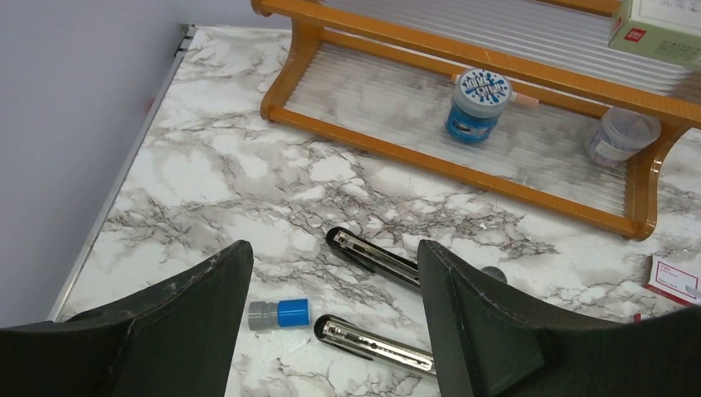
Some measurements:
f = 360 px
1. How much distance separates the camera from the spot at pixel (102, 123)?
472 mm
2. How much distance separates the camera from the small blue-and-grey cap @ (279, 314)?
362 mm
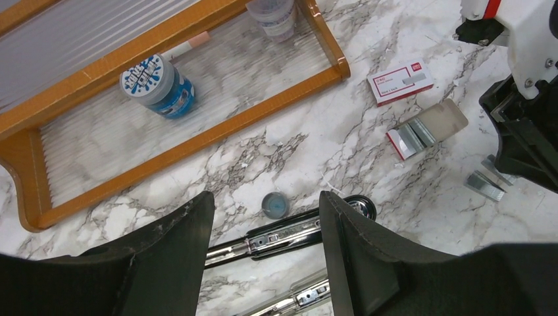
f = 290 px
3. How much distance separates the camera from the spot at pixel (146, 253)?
71 mm
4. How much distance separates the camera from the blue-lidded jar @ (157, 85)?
330 mm
